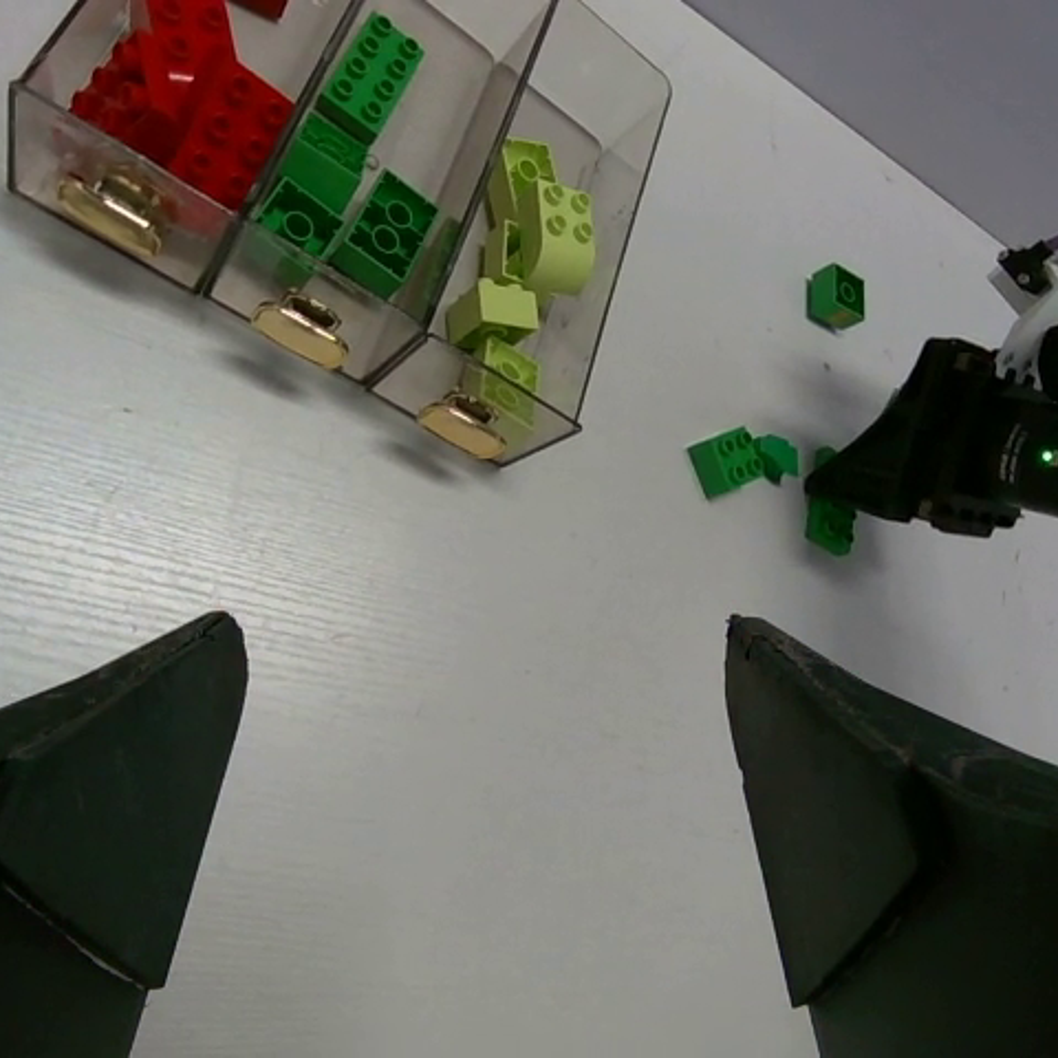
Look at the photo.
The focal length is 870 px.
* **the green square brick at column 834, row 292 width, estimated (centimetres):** 4
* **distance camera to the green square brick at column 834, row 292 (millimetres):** 567
